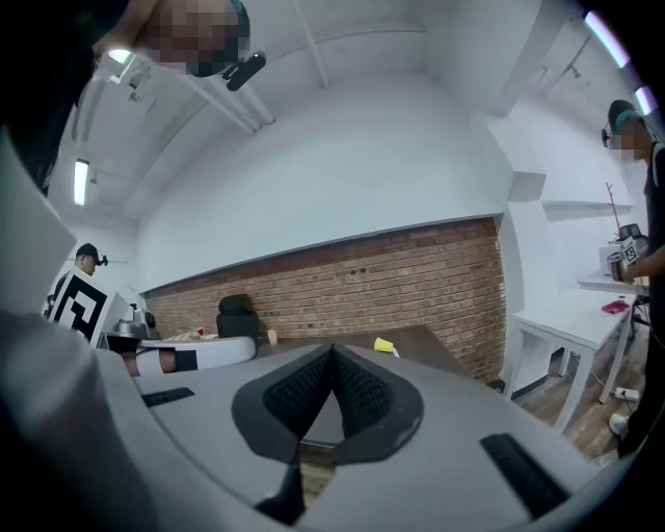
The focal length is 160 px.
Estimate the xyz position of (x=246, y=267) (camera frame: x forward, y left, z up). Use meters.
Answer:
(1.282, 0.752, 0.000)

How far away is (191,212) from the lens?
1.37m

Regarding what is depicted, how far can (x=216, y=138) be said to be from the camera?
1353 millimetres

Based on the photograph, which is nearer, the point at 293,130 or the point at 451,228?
the point at 451,228

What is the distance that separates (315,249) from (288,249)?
0.20 meters

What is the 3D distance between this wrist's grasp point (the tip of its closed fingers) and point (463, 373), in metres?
0.63

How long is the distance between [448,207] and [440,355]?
824 mm

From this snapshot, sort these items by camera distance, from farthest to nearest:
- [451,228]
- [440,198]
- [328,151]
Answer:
[328,151], [451,228], [440,198]

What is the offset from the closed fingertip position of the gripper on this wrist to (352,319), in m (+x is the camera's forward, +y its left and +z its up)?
(0.939, -0.145, -0.304)

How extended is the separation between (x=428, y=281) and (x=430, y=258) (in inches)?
5.95

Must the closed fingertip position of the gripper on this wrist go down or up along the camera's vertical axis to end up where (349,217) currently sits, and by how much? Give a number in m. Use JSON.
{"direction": "up", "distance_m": 0.361}

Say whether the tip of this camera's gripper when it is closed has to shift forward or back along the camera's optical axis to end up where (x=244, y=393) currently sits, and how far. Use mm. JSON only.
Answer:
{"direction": "back", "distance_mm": 58}

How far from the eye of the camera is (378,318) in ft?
3.29

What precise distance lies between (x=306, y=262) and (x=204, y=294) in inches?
50.93

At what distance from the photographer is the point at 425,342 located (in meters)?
0.70

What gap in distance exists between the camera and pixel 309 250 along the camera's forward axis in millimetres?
1141

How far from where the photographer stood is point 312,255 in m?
1.13

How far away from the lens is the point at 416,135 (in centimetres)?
84.6

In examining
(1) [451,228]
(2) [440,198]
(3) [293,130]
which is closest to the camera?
(2) [440,198]

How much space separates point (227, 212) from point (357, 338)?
147.2 centimetres

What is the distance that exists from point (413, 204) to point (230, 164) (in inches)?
66.27

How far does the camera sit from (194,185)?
4.556ft

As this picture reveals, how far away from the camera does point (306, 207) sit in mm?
1018

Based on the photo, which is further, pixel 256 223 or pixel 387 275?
pixel 256 223

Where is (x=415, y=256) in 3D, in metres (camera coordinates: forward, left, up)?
(0.963, -0.541, 0.075)

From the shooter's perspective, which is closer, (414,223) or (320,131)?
(414,223)

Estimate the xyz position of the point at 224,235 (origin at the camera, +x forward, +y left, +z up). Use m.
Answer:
(1.199, 0.934, 0.280)
